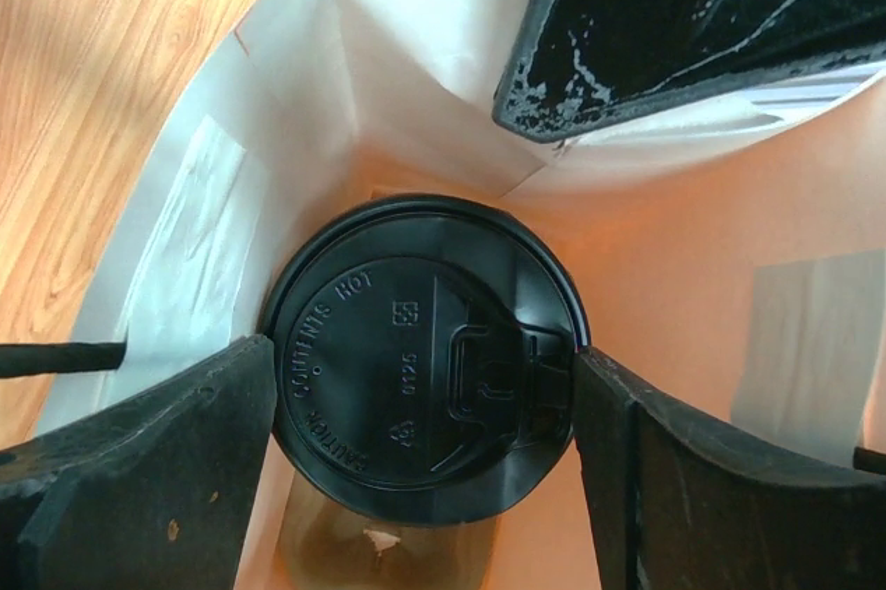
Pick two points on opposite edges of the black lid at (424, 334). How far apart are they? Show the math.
Real size ≈ 8.3 cm
Opposite edges: (406, 195), (450, 524)
Size in the image = √((450 - 406)² + (524 - 195)²) = 332 px
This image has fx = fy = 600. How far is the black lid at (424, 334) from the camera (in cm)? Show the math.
Distance from the camera = focal length · real size / size in the image = 600 · 8.3 / 332 = 15.0 cm
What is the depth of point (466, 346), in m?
0.148
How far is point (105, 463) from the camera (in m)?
0.077
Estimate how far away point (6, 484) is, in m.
0.061
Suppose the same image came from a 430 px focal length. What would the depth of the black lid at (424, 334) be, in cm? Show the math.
Distance from the camera = focal length · real size / size in the image = 430 · 8.3 / 332 = 10.8 cm
